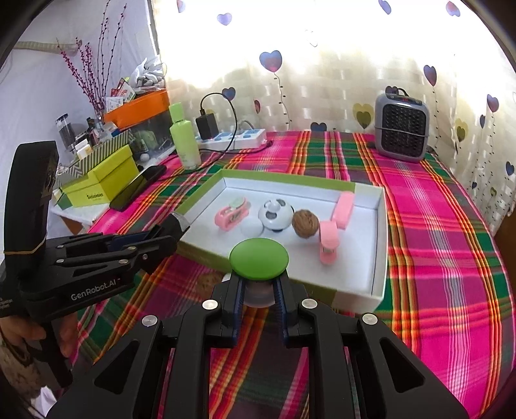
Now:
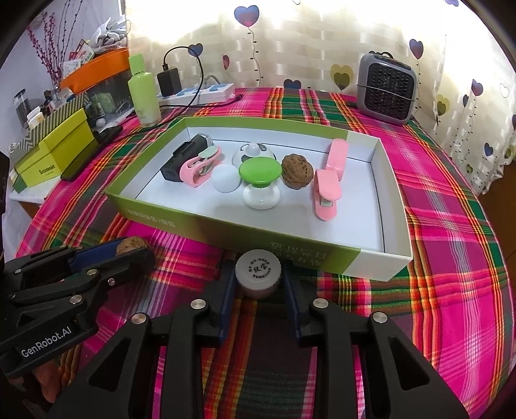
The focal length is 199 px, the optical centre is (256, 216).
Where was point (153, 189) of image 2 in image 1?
[194, 230]
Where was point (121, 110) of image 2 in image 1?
[164, 147]
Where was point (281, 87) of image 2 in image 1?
[308, 130]
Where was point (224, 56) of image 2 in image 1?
[255, 101]
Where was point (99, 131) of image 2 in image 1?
[144, 166]
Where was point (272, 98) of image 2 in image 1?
[300, 143]
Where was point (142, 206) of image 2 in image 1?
[186, 245]
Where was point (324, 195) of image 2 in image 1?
[324, 244]
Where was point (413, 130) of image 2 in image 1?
[430, 164]
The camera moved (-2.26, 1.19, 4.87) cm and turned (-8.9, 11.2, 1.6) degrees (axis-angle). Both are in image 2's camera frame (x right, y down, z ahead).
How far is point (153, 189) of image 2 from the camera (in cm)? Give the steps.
Match in image 1: (194, 230)
Lens distortion: too large to triangulate
Depth ≈ 18.9 cm
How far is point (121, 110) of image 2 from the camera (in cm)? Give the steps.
Match in image 1: (164, 147)
Lens distortion: too large to triangulate
Depth ≈ 43.7 cm
